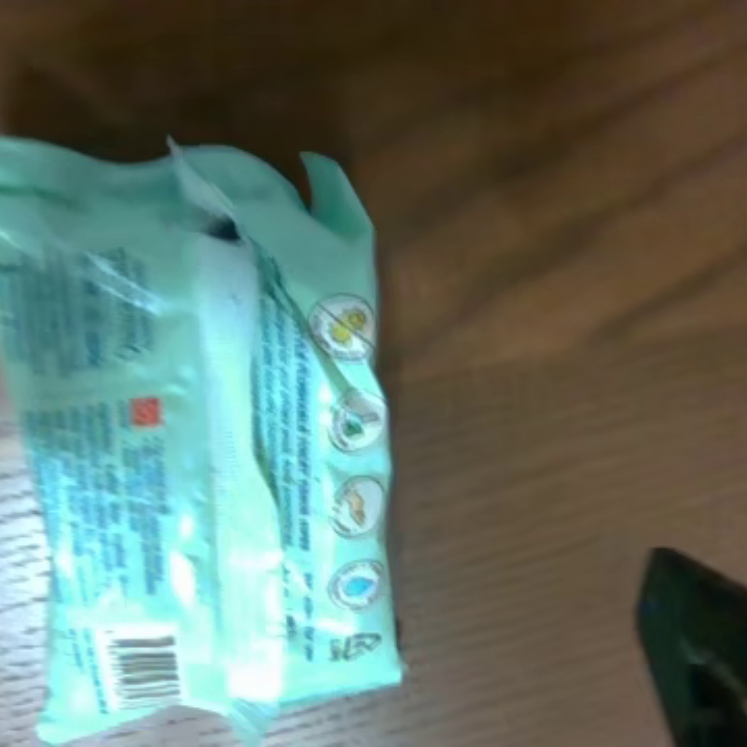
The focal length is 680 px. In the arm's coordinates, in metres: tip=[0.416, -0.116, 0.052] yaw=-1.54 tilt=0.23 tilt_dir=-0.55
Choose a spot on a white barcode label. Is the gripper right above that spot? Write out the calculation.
White barcode label: pixel (140, 650)
Spot straight below the gripper: (272, 520)
Gap right in the image ~ -0.025 m
Gap up in the image ~ -0.025 m
Image right, in the arm's axes = (cos(yaw), sin(yaw)) = (cos(-1.54), sin(-1.54)) = (0.031, -1.000)
Image up, in the arm's axes = (-sin(yaw), cos(yaw)) = (1.000, 0.031)
Move = gap right * image right + gap up * image up = -0.025 * (0.031, -1.000) + (-0.025) * (1.000, 0.031) = (-0.026, 0.024) m
Goal = tip + move = (0.416, -0.116) + (-0.026, 0.024) = (0.390, -0.092) m
Length of the move = sqrt((-0.026)**2 + 0.024**2) = 0.035 m
Lined up (within 0.02 m)? 0.035 >= 0.02, so no
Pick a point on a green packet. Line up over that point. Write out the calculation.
Green packet: pixel (177, 289)
Spot straight below the gripper: (272, 520)
Gap right in the image ~ -0.015 m
Gap up in the image ~ 0.042 m
Image right, in the arm's axes = (cos(yaw), sin(yaw)) = (cos(-1.54), sin(-1.54)) = (0.031, -1.000)
Image up, in the arm's axes = (-sin(yaw), cos(yaw)) = (1.000, 0.031)
Move = gap right * image right + gap up * image up = -0.015 * (0.031, -1.000) + 0.042 * (1.000, 0.031) = (0.042, 0.016) m
Goal = tip + move = (0.416, -0.116) + (0.042, 0.016) = (0.458, -0.100) m
Length of the move = sqrt(0.042**2 + 0.016**2) = 0.045 m
Lined up already (within 0.02 m)? 0.045 >= 0.02, so no
